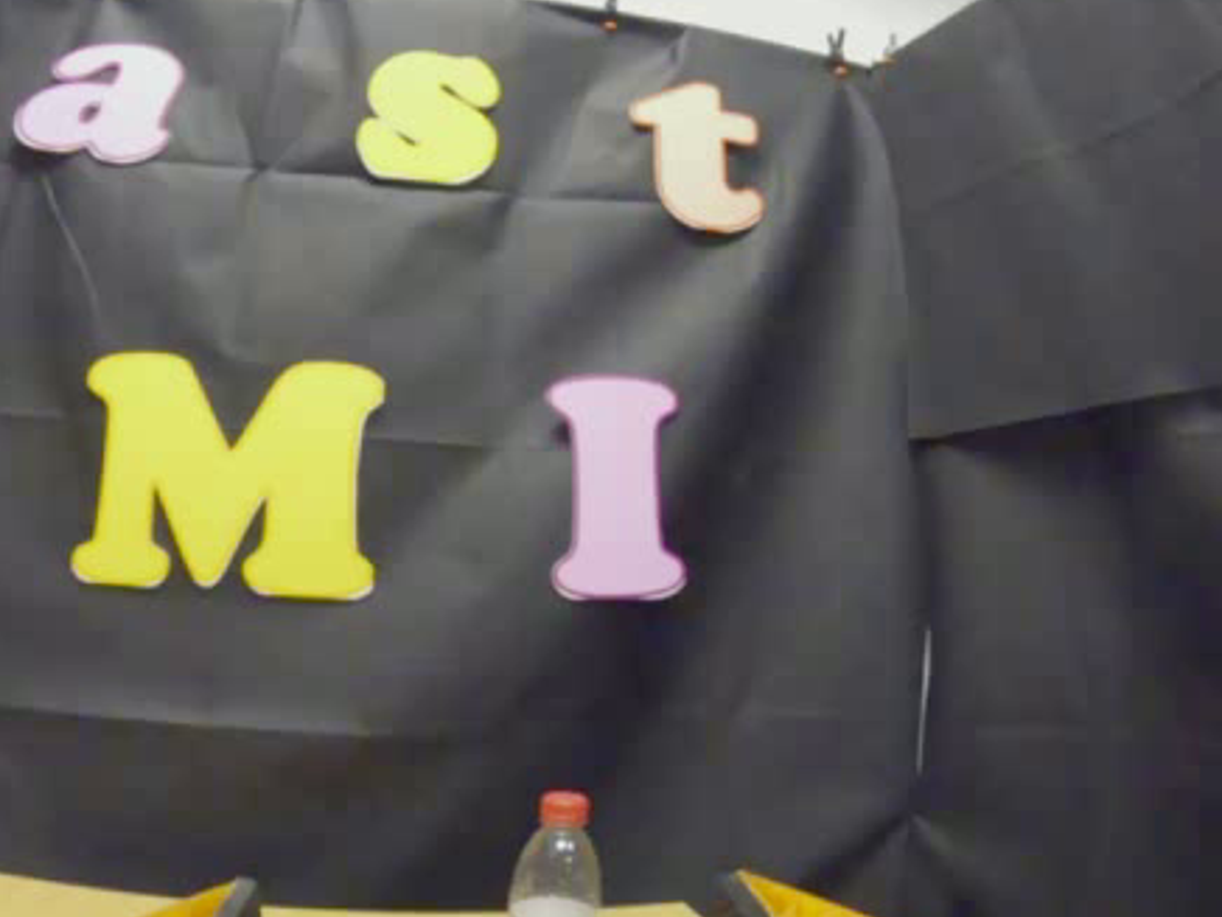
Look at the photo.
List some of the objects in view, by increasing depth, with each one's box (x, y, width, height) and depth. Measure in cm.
yellow letter: [73, 353, 311, 247], 100.8 cm
pink letter: [547, 376, 140, 224], 107.9 cm
pink letter: [14, 42, 171, 121], 108.2 cm
yellow letter: [356, 50, 146, 135], 116.7 cm
pink letter: [628, 81, 137, 155], 123.9 cm

